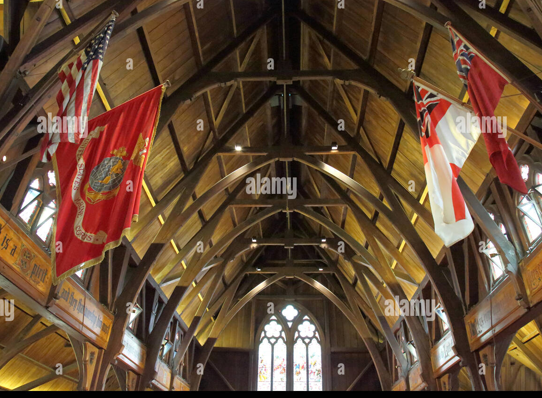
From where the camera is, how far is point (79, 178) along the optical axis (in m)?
5.98

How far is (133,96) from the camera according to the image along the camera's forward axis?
9823 mm

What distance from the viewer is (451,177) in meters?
5.99

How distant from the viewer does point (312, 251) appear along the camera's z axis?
815 inches

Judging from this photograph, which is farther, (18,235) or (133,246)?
(133,246)

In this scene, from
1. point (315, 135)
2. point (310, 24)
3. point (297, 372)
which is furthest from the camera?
point (297, 372)

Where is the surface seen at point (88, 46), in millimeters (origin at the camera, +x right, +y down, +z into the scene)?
(-2388, -1996, 6013)

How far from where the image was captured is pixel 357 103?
12.2 m

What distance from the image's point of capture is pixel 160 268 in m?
13.9

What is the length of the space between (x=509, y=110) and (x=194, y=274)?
31.9 ft

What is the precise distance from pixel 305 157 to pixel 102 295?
6.37 meters

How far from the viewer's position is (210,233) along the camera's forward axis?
46.1 feet

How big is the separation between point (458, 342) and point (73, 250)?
793cm

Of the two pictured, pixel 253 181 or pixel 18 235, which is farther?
pixel 253 181

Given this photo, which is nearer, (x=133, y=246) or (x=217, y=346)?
(x=133, y=246)

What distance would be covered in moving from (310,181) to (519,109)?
35.1ft

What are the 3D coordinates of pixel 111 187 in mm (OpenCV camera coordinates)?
(-2102, -157, 6002)

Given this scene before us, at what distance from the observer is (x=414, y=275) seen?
13.3 metres

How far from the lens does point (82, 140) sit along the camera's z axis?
6328mm

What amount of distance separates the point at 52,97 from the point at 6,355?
272 inches

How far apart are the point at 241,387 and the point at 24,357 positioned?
9279mm

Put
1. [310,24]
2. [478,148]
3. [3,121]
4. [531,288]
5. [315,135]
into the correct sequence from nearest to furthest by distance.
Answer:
[3,121] < [531,288] < [478,148] < [310,24] < [315,135]

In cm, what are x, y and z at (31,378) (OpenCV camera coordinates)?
(-691, 518, 1306)
